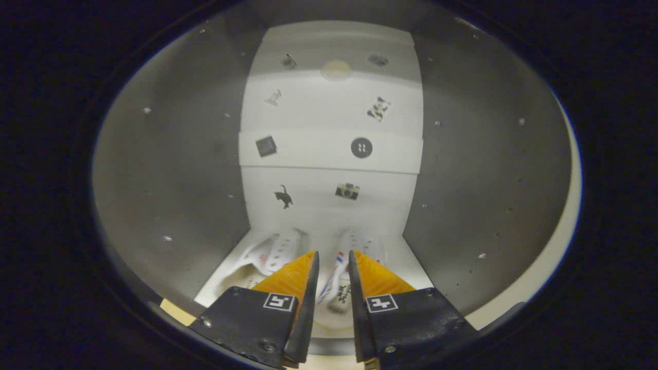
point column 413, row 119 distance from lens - 0.270m
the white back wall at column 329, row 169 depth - 0.304m
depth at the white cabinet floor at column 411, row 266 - 0.260m
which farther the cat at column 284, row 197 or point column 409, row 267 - The cat at column 284, row 197
